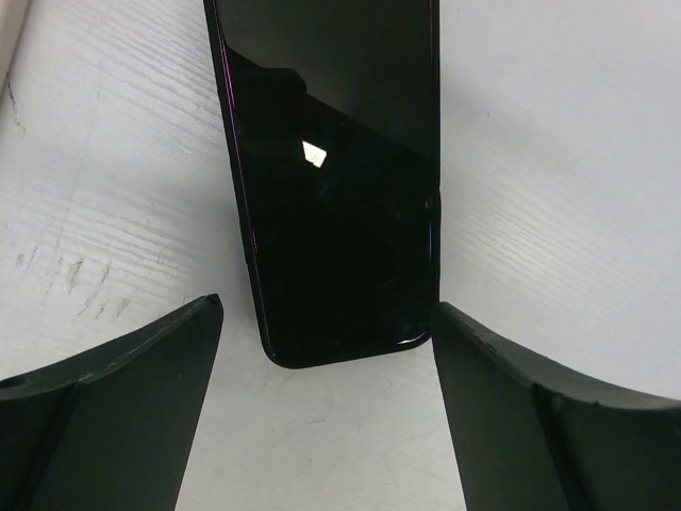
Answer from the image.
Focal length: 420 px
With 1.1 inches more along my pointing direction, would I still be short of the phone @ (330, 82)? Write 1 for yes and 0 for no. 1
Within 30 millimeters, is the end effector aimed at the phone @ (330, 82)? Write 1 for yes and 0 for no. 0
